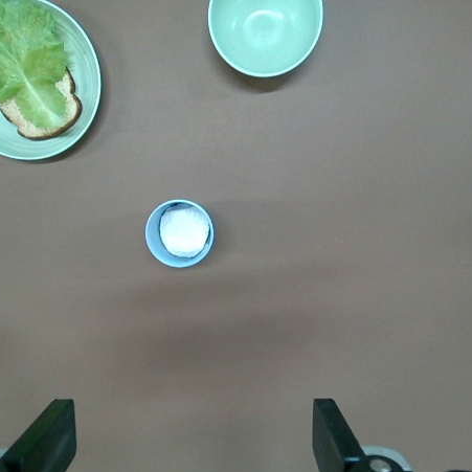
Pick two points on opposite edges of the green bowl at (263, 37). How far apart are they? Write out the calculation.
Actual size ≈ 12.8 cm
Opposite edges: (211, 38), (317, 38)
Size in pixels = 317 - 211 = 106 px
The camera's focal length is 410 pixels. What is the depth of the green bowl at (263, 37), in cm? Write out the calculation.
Depth = focal length · actual size / size in pixels = 410 · 12.8 / 106 = 49.5 cm
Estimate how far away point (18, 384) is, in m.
0.61
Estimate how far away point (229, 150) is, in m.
0.55
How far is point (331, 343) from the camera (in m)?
0.60
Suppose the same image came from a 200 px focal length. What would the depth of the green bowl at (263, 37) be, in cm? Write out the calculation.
Depth = focal length · actual size / size in pixels = 200 · 12.8 / 106 = 24.2 cm
